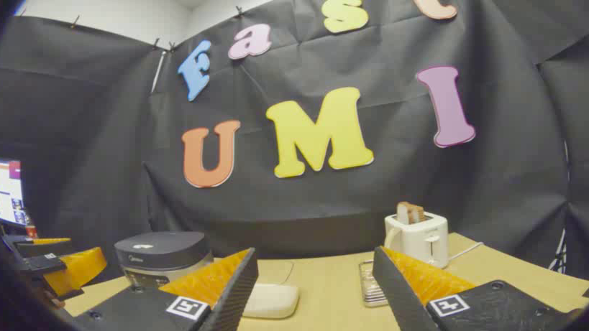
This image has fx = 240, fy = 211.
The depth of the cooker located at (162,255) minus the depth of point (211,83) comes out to -66.1 cm.
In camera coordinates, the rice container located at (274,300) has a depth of 46.1 cm.
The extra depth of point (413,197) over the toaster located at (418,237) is 21.8 cm.
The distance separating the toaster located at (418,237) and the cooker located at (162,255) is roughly 56.8 cm.
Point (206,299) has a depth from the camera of 8.6 cm.
